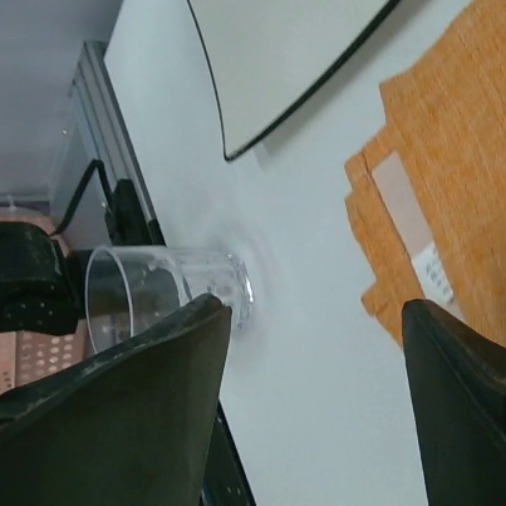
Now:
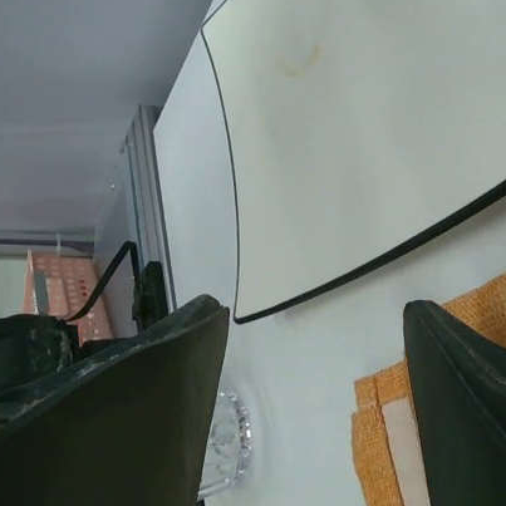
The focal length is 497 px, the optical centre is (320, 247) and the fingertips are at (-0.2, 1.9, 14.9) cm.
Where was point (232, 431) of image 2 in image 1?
[232, 284]
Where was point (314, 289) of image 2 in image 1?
[297, 101]
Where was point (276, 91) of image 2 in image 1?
out of view
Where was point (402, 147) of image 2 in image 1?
out of view
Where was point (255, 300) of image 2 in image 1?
[242, 134]
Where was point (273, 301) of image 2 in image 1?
[259, 128]
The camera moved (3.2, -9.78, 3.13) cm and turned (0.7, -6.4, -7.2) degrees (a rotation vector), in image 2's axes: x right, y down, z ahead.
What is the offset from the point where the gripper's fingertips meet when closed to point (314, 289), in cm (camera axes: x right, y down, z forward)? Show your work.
Same point in image 1: (297, 101)
Lens distortion: small
With the camera's turn undone = (297, 101) rotated by (-0.7, 6.4, 7.2) degrees = (371, 109)
Parallax in y = 109 − 289 = -180 px
Pixels from centre = 109 − 247 = -138 px
Depth = (focal length × move down − pixels from centre × move ahead) / parallax = (497 × (-9.78) − (-138) × 3.13) / (-180) = (-4860.66 − (-431.94)) / (-180) = -4428.72 / (-180) = 24.6 cm
Right of the camera = (x − centre x) × depth / focal length = (314 − 320) × 24.6 / 497 = -0.3 cm
Down from the camera = (y − centre y) × depth / focal length = (289 − 247) × 24.6 / 497 = 2.1 cm
From the fingertips = (right, down, depth) − fingertips = (-0.3, 2.1, 24.6) − (-0.2, 1.9, 14.9) = (-0.1, 0.2, 9.7) cm
Is that point where the fingertips would close? no
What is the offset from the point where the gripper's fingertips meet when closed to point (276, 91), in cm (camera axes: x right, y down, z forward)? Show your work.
Same point in image 1: out of view, so can't triangulate
Estimated depth ≈ 28.6 cm
Right of the camera = (x − centre x) × depth / focal length = (276 − 320) × 28.6 / 497 = -2.5 cm
Down from the camera = (y − centre y) × depth / focal length = (91 − 247) × 28.6 / 497 = -9.0 cm
From the fingertips = (right, down, depth) − fingertips = (-2.5, -9.0, 28.6) − (-0.2, 1.9, 14.9) = (-2.3, -10.9, 13.7) cm
Is that point where the fingertips would close? no
